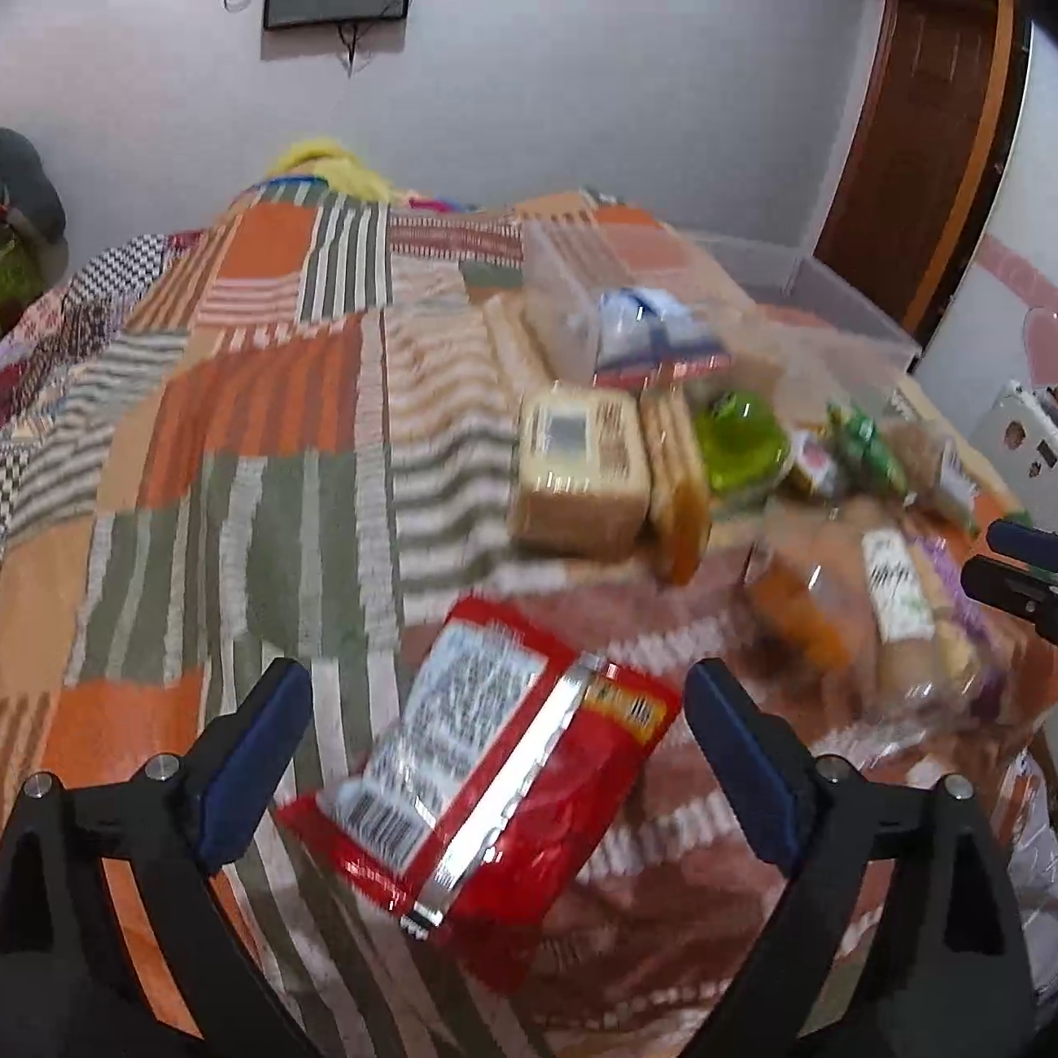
Relative to the photo, should the yellow cracker pack be pushed down or up so it arrives at the red packet?
down

Is the yellow cracker pack too wide to go between the gripper's fingers at their full opening of 90 millimeters? Answer yes or no.
no

does moving the red packet to the yellow cracker pack mean bringing it closer to the camera or farther from the camera?
farther

